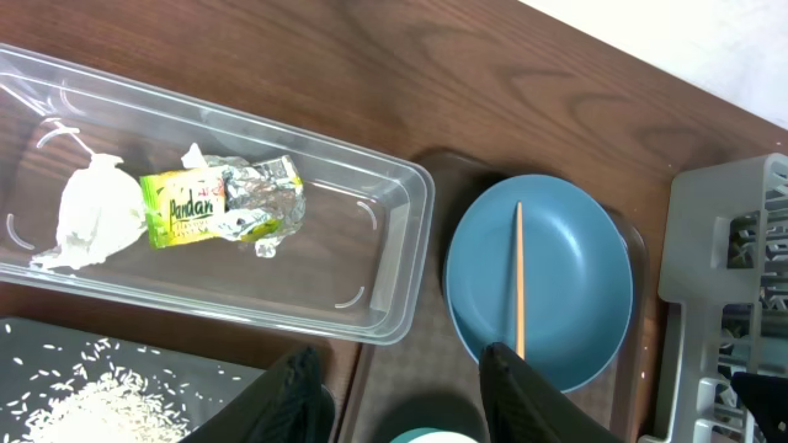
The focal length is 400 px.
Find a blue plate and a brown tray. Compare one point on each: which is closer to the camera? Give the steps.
Blue plate: pixel (579, 275), depth ≈ 42.3 cm
Brown tray: pixel (414, 391), depth ≈ 36.7 cm
Comparison: 36.7 < 42.3
Answer: brown tray
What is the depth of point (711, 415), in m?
0.381
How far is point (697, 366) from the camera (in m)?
0.396
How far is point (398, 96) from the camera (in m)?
0.409
